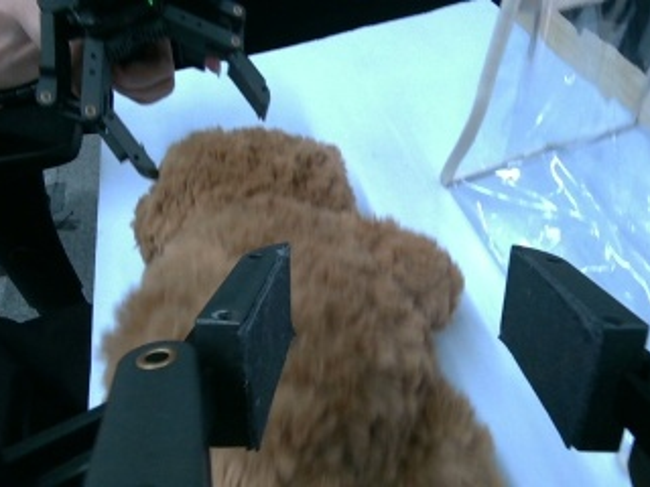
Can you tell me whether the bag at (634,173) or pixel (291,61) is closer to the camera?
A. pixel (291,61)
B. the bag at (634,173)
B
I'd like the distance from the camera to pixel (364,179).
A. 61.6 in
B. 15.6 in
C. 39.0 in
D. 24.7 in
B
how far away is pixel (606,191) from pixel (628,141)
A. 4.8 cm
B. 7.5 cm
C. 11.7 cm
B
